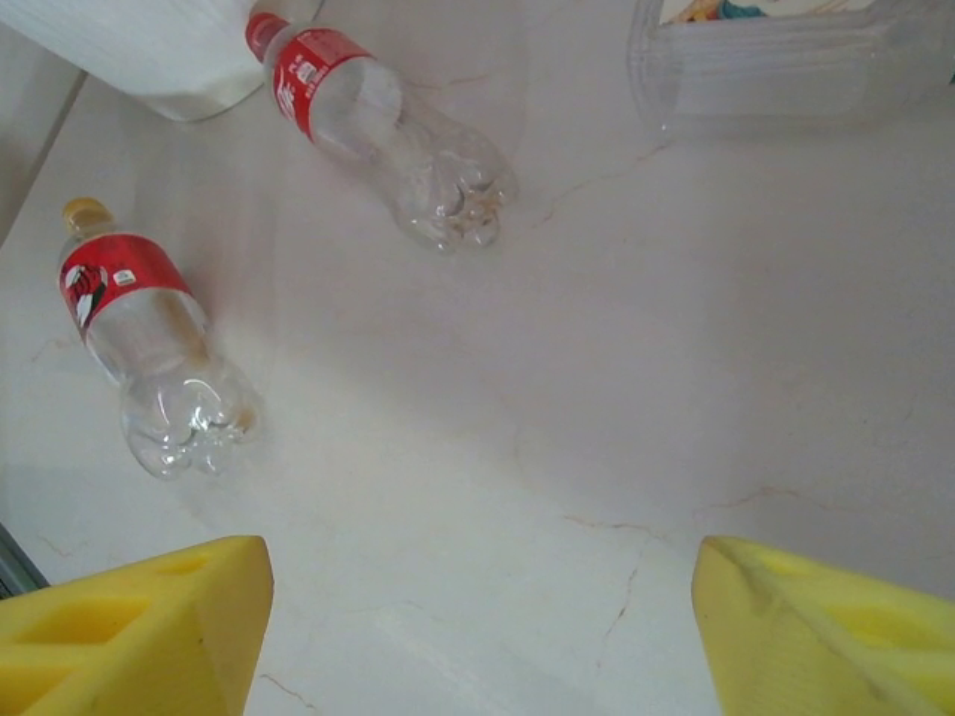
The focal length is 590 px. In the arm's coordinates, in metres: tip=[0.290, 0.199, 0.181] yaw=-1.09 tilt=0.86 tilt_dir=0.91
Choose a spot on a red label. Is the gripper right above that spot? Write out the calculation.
Red label: pixel (317, 51)
Going straight down, the gripper lands at: (657, 549)
Offset right in the picture ≈ -0.152 m
Offset up in the picture ≈ 0.262 m
Picture right, in the arm's axes = (cos(yaw), sin(yaw)) = (cos(-1.09), sin(-1.09)) = (0.462, -0.887)
Picture up, in the arm's axes = (-sin(yaw), cos(yaw)) = (0.887, 0.462)
Move = offset right · picture right + offset up · picture up = -0.152 · (0.462, -0.887) + 0.262 · (0.887, 0.462) = (0.162, 0.256) m
Target = tip + move = (0.290, 0.199) + (0.162, 0.256) = (0.452, 0.455) m
Distance to move = √(0.162² + 0.256²) = 0.303 m
Lined up (within 0.02 m)? 0.303 ≥ 0.02, so no
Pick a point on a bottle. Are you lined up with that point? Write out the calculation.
Bottle: pixel (436, 170)
Going straight down, the gripper lands at: (657, 549)
Offset right in the picture ≈ -0.081 m
Offset up in the picture ≈ 0.172 m
Picture right, in the arm's axes = (cos(yaw), sin(yaw)) = (cos(-1.09), sin(-1.09)) = (0.462, -0.887)
Picture up, in the arm's axes = (-sin(yaw), cos(yaw)) = (0.887, 0.462)
Move = offset right · picture right + offset up · picture up = -0.081 · (0.462, -0.887) + 0.172 · (0.887, 0.462) = (0.115, 0.151) m
Target = tip + move = (0.290, 0.199) + (0.115, 0.151) = (0.405, 0.350) m
Distance to move = √(0.115² + 0.151²) = 0.190 m
Lined up (within 0.02 m)? 0.190 ≥ 0.02, so no
